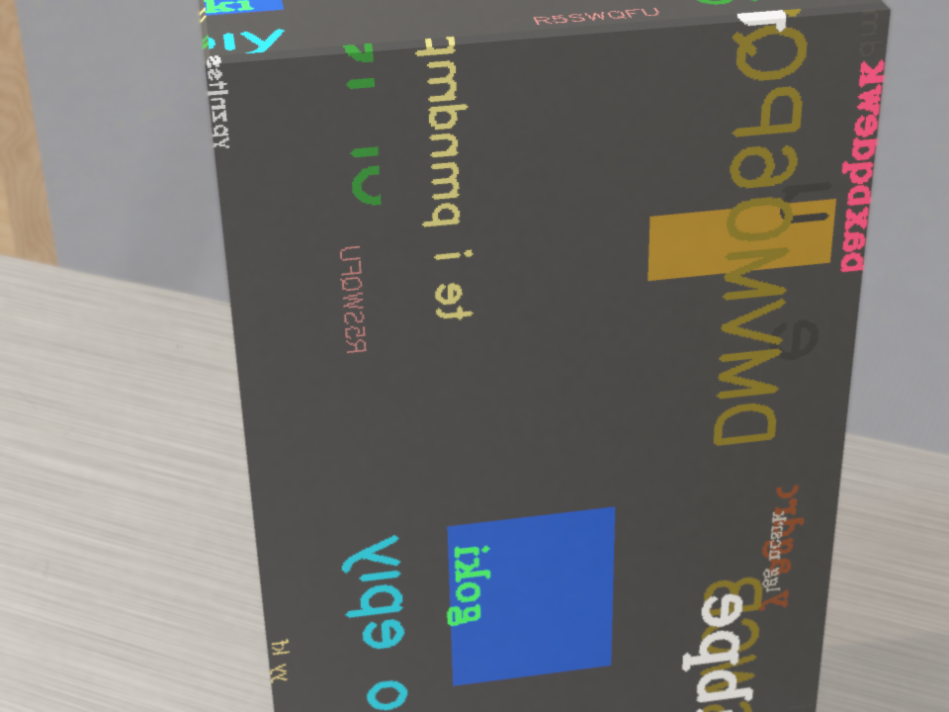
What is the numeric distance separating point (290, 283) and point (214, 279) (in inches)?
85.18

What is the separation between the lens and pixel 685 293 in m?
0.25

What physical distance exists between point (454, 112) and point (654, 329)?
1.83 inches

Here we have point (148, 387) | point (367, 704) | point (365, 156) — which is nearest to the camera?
point (365, 156)

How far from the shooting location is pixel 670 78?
23.2 centimetres

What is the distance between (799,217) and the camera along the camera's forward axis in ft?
0.81

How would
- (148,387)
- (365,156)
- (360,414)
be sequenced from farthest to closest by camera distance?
1. (148,387)
2. (360,414)
3. (365,156)

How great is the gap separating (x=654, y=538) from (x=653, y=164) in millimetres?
64

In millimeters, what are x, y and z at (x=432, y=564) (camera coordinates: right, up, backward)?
(-6, -32, -266)

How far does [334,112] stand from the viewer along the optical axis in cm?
22.6

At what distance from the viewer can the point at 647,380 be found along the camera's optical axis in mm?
256

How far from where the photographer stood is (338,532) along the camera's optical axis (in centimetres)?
26.0

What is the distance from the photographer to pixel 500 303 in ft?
0.80

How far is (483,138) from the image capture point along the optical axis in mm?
231

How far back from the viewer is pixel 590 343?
25.1cm

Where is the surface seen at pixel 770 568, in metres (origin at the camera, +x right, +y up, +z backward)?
(0.048, -0.034, -0.278)

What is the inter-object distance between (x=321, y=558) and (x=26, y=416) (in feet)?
0.74

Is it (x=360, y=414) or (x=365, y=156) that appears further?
(x=360, y=414)

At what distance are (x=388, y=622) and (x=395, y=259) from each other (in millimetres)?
64

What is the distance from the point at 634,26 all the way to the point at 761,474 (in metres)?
0.08

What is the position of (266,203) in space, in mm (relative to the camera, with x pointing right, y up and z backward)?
(-28, 20, -231)

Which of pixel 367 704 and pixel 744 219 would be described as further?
pixel 367 704

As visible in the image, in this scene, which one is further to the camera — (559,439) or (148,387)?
(148,387)
